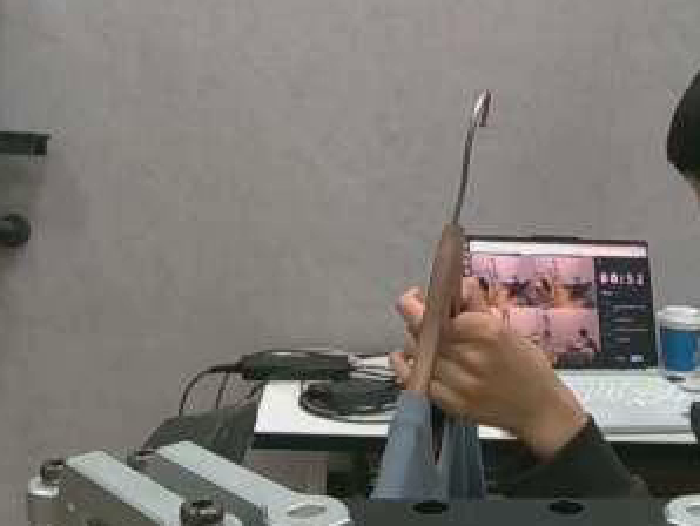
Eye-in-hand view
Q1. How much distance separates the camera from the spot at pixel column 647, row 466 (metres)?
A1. ~1.29 metres.

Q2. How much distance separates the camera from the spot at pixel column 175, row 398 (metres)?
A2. ~1.82 metres.

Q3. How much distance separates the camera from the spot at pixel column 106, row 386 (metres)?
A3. ~1.81 metres.

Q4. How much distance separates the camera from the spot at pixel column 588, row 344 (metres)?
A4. ~1.56 metres.

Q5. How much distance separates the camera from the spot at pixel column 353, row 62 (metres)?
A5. ~1.74 metres.

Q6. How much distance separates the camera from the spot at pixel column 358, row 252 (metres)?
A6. ~1.78 metres.

